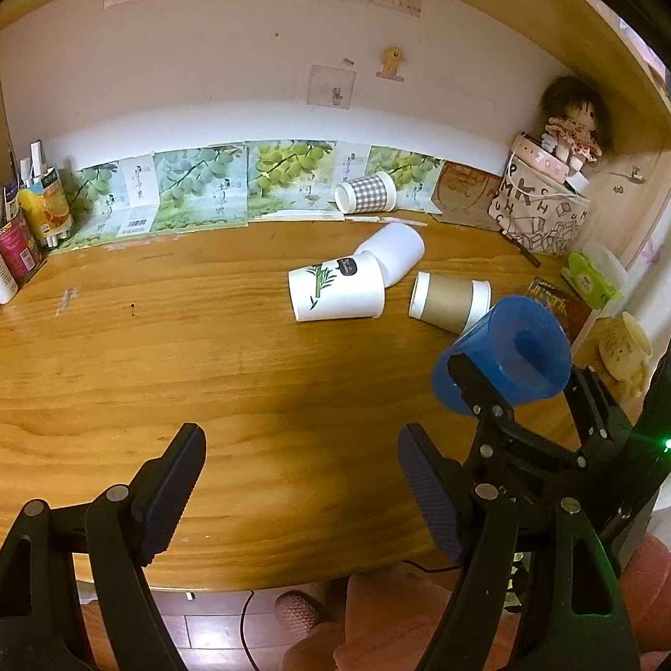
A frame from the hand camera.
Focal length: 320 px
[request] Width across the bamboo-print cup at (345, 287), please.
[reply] 2.3 in
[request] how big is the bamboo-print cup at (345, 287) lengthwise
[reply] 3.5 in
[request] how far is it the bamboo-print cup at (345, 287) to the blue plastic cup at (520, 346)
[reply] 6.7 in
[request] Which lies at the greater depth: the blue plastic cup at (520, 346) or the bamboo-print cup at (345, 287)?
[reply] the bamboo-print cup
